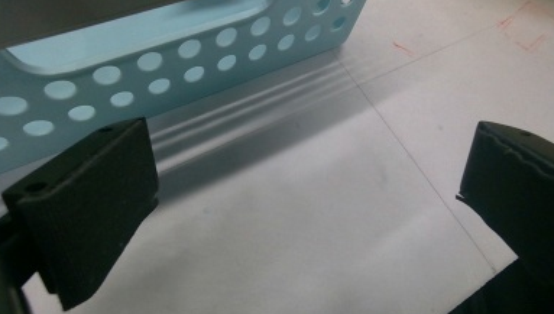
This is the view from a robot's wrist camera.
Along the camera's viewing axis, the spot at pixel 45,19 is 7.1 cm out.
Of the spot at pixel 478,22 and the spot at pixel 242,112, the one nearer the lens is the spot at pixel 242,112.
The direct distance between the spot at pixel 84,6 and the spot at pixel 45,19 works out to 0.9 cm.
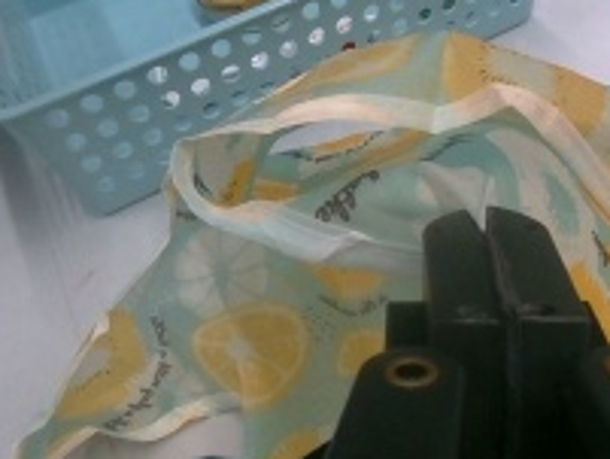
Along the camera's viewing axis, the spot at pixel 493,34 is 37.0 cm out.
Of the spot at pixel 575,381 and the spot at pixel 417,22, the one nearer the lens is the spot at pixel 575,381.
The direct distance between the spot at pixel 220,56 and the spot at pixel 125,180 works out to 8.0 cm.
